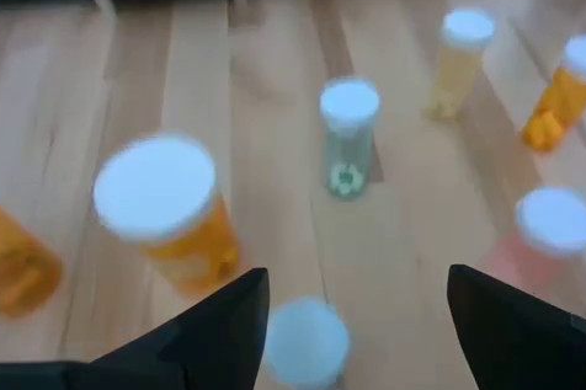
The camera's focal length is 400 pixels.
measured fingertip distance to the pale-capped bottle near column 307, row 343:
2.7 cm
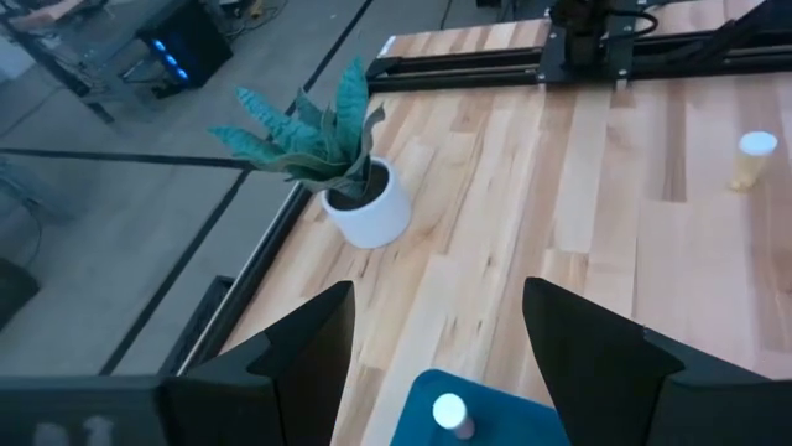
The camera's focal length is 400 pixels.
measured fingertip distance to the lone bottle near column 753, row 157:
44.9 cm
